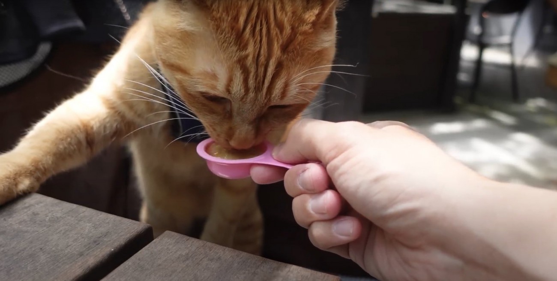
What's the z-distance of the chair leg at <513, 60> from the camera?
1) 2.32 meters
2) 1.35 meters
1)
